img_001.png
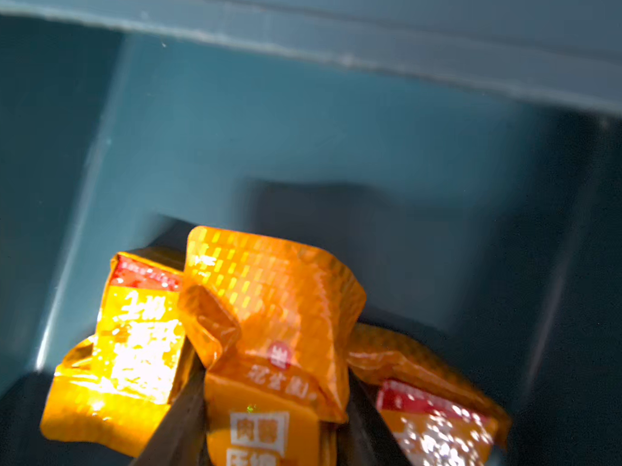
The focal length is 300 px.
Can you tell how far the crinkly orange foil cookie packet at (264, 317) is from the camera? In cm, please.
8 centimetres
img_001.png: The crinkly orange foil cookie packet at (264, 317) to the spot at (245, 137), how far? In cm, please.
7 centimetres
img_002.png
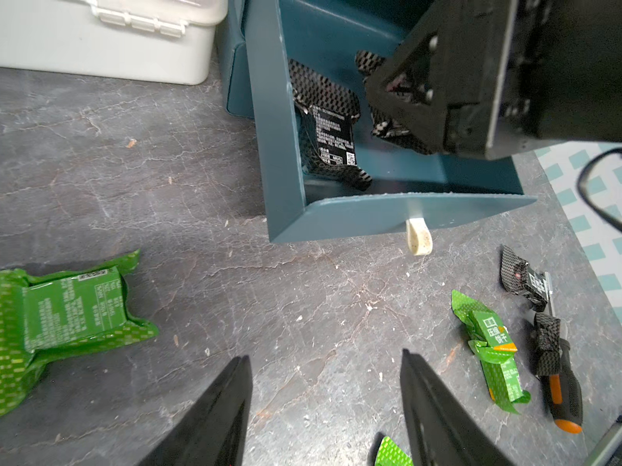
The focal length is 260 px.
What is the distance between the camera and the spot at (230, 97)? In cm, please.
23 centimetres
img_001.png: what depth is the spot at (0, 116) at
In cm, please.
8 centimetres
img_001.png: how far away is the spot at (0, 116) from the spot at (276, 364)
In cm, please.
11 centimetres
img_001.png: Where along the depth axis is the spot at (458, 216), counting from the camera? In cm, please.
11 centimetres
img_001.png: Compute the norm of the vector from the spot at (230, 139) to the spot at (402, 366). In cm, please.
10 centimetres
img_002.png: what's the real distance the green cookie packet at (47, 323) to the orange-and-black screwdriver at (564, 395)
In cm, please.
47 centimetres
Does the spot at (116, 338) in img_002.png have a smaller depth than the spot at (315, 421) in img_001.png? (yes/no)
no
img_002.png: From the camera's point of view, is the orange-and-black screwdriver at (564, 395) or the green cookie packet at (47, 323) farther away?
the orange-and-black screwdriver
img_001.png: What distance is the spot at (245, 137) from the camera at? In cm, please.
12 centimetres
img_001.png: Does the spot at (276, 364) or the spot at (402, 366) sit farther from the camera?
the spot at (402, 366)
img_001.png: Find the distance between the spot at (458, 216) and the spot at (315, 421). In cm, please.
8 centimetres
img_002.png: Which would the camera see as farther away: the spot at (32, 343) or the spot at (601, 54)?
the spot at (32, 343)
